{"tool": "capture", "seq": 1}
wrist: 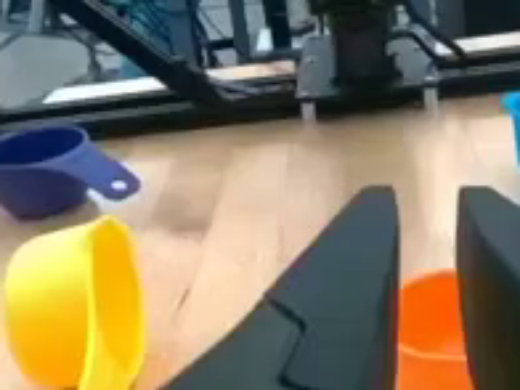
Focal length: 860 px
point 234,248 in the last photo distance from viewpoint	564 millimetres
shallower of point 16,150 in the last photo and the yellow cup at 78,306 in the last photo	the yellow cup at 78,306 in the last photo
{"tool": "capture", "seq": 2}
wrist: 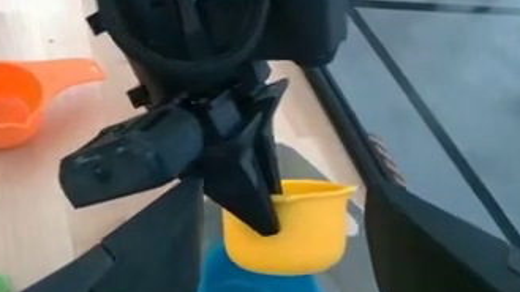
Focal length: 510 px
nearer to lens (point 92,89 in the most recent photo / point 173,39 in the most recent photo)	point 173,39 in the most recent photo
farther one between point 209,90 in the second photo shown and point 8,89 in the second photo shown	point 8,89 in the second photo shown
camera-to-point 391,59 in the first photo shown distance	753 millimetres
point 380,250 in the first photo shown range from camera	85 millimetres
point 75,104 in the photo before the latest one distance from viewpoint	839 millimetres
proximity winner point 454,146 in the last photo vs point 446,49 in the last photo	point 454,146 in the last photo
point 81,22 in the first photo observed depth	782 millimetres
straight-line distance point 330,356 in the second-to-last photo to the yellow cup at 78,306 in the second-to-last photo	361 millimetres
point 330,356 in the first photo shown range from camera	66 millimetres
